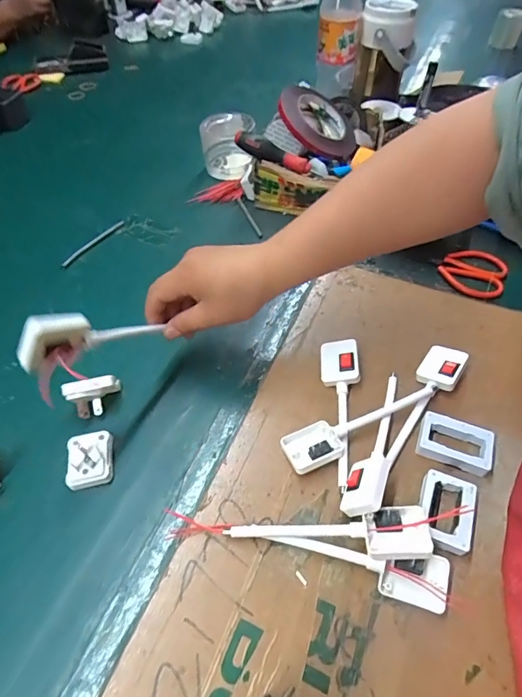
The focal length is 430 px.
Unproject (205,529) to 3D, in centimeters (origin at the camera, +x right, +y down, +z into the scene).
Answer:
(-4.5, 14.8, 34.9)

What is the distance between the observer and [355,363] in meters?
0.427

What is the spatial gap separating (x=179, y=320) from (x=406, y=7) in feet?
1.945

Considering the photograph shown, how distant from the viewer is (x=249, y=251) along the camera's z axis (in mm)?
378

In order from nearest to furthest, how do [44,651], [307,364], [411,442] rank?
[44,651] < [411,442] < [307,364]

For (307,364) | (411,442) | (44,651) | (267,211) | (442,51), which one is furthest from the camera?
(442,51)

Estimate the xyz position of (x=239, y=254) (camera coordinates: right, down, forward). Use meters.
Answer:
(-0.019, -0.083, 0.379)

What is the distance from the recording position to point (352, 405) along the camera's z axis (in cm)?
42.8

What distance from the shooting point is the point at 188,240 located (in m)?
0.581

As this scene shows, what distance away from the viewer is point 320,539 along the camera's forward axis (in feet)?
1.096

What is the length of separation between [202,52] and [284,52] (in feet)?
0.769

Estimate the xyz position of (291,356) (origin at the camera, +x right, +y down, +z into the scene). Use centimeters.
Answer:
(3.3, 0.9, 45.8)

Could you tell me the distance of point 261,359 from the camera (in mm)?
460

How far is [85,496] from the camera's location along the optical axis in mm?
369

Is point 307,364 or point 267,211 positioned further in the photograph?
point 267,211

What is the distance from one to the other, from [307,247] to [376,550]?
24.7 centimetres

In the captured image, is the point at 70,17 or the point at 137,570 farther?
the point at 70,17

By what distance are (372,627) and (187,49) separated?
1191 millimetres

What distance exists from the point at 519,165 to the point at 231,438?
1.032ft

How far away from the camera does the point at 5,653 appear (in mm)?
307

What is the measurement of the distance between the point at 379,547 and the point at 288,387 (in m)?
0.170

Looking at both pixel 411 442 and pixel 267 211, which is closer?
pixel 411 442

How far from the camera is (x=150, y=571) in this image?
33.6cm
